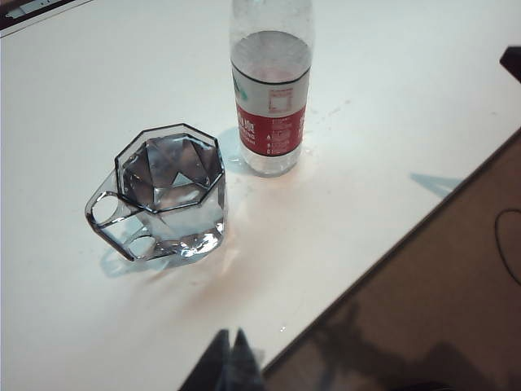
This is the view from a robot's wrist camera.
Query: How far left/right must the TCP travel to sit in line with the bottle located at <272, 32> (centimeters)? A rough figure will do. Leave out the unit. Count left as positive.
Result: -1
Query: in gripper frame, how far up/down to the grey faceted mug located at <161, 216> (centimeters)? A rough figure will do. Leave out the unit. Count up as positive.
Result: -6
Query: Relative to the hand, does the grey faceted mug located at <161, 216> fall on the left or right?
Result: left
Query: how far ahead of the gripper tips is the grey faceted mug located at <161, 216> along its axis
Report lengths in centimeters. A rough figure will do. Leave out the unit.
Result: 16
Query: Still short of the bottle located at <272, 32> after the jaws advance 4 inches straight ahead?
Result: yes
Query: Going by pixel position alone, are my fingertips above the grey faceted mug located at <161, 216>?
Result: no
